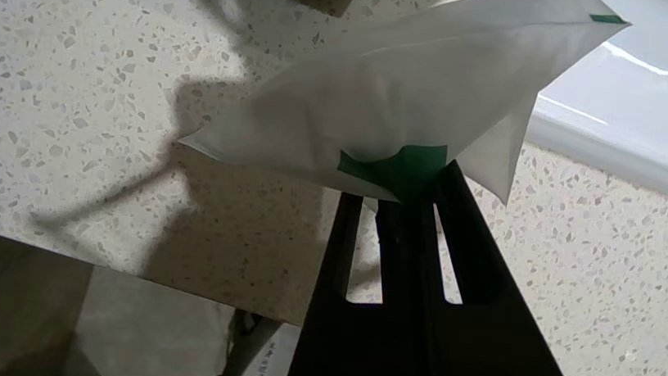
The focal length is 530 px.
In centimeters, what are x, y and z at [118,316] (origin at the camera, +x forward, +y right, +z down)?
(131.7, -52.0, 31.0)

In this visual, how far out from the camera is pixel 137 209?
25.5 cm

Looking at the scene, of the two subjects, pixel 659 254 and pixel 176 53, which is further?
pixel 659 254

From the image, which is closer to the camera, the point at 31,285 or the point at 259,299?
the point at 259,299

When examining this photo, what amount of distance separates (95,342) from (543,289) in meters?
1.311

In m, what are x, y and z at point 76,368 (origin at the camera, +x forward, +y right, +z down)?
(1.358, -0.637, 0.446)

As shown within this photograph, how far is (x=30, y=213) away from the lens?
0.255 m

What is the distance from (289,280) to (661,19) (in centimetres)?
33.3

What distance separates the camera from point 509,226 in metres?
0.263

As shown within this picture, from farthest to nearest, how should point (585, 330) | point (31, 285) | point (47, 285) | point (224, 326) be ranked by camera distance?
point (224, 326) > point (47, 285) > point (31, 285) > point (585, 330)

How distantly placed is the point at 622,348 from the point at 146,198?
26.2 centimetres

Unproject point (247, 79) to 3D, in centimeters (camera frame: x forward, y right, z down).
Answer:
(23.8, -3.8, -4.9)

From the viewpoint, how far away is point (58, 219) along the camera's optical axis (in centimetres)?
25.6

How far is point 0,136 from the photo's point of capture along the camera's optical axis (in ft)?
0.798

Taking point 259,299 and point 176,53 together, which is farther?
point 259,299

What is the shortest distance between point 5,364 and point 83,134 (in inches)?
32.45

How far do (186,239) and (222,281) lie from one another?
28 millimetres

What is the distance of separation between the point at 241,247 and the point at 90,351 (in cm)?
127.1

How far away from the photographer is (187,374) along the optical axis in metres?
1.380

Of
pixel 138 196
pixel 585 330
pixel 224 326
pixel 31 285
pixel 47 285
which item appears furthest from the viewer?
pixel 224 326

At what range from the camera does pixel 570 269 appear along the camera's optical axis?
0.891 feet

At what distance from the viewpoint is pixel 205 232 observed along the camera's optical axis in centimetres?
26.0

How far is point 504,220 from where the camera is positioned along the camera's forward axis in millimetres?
262
